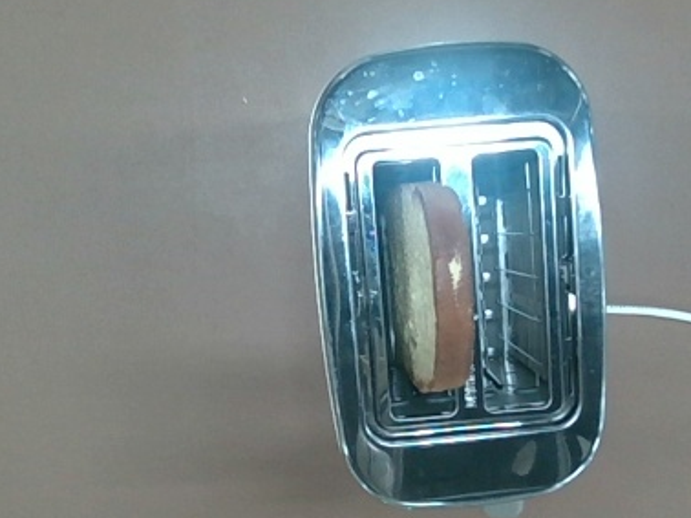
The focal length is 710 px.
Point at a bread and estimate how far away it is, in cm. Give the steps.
Position in the image: (432, 273)
Edges: (425, 184), (440, 390)
Apparent span = √((440 − 425)² + (390 − 184)²) = 207 px
Physical span ≈ 9.9 cm
Distance = focal length × physical span / apparent span = 710 × 9.9 / 207 = 34.0 cm
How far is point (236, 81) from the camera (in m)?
0.54
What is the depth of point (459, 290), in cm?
32.5
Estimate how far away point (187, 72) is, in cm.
53.5
